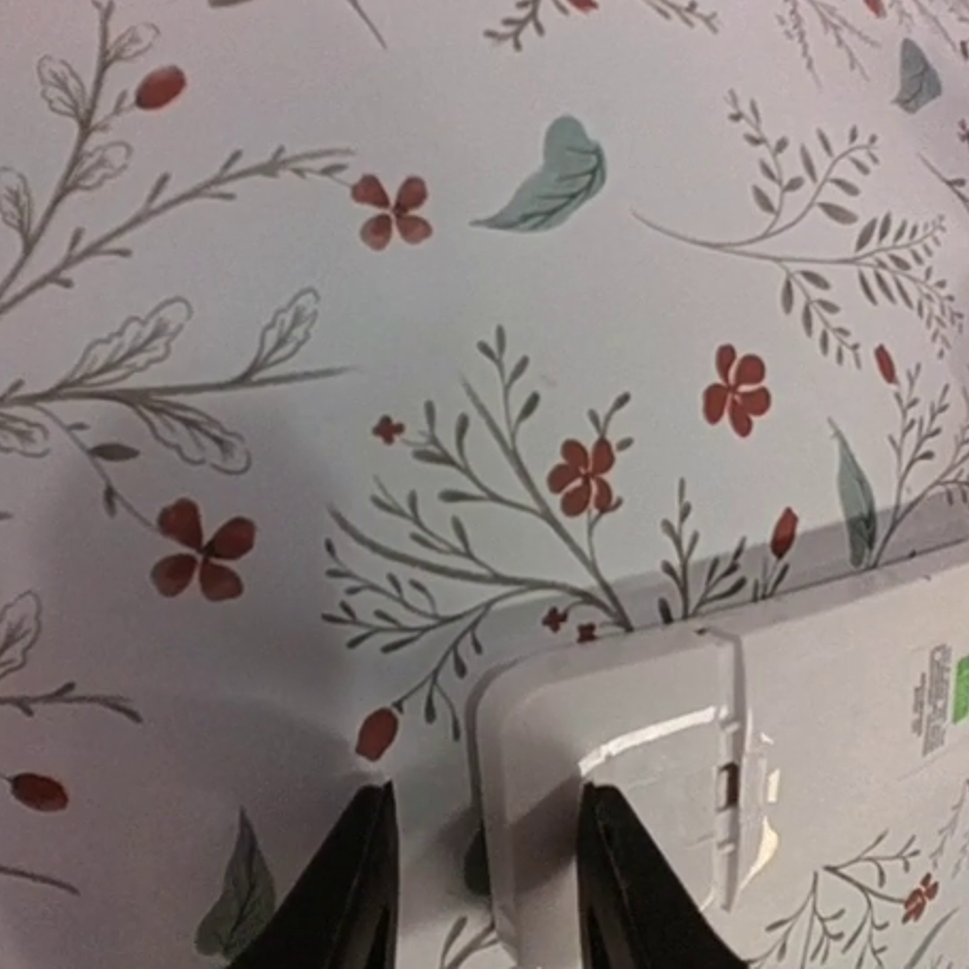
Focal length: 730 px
Input: Tell me if the tool tip is pointed at the floral table cover at (324, 331) with no more than 3 cm of miss. (yes/no)
Output: no
Input: Which way to the small green label at (967, 661) from the tool tip, left or right?
Output: right
Input: How far ahead along the tool axis is the small green label at (967, 661) from the TCP?
Output: 3.5 cm
Input: Along the direction of approach, how far does the floral table cover at (324, 331) lie ahead of the tips?
Output: 3.2 cm
